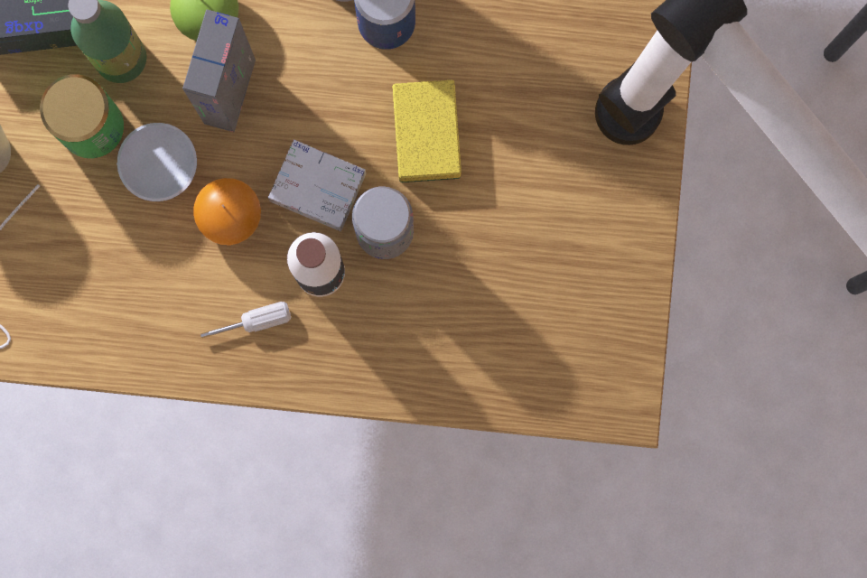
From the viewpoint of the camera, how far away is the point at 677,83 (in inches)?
82.69

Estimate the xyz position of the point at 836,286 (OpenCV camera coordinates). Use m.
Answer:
(0.645, -0.004, 2.954)

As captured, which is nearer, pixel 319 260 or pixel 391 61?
pixel 319 260

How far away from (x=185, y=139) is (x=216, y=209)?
0.350ft

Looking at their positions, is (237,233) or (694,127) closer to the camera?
(237,233)

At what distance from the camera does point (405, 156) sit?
2.06 m

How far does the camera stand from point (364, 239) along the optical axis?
196.4cm

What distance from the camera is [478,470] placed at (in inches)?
115.00

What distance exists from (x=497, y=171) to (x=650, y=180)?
17.4 centimetres

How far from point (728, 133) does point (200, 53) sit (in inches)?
50.81

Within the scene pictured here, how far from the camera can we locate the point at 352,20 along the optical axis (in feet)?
6.91

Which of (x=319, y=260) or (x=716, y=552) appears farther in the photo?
(x=716, y=552)

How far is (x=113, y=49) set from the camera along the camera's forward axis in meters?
1.96

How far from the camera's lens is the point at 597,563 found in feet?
9.54

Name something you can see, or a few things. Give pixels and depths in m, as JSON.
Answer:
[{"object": "bottle", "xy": [316, 264], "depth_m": 1.898}, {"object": "can", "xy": [81, 116], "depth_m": 1.981}]

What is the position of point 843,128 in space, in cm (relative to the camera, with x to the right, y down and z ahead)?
(66.3, -25.9, 298.1)

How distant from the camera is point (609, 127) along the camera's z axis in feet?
6.76

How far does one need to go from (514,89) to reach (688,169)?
0.93 m
